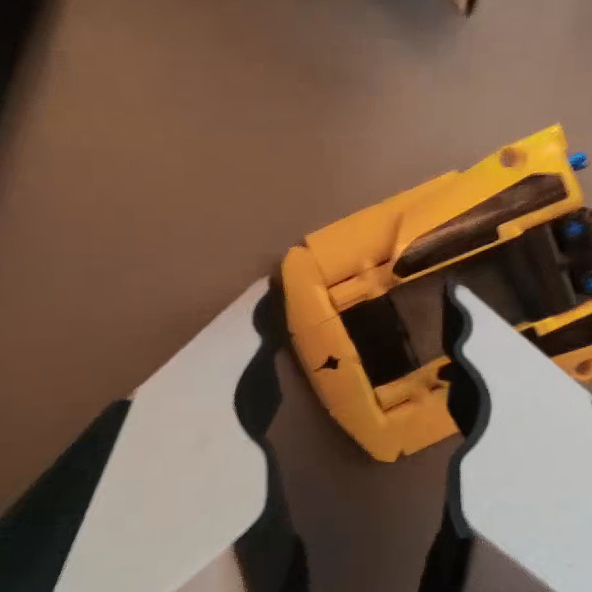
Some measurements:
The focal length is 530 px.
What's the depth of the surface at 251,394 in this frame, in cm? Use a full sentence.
Seen from the camera, the surface at 251,394 lies at a depth of 10.0 cm.
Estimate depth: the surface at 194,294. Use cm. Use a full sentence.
The z-distance from the camera to the surface at 194,294 is 15.7 cm.
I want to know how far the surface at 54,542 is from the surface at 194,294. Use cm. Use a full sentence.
A straight line from the surface at 54,542 to the surface at 194,294 would be 9.1 cm long.
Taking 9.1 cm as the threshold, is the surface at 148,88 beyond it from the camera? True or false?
True.
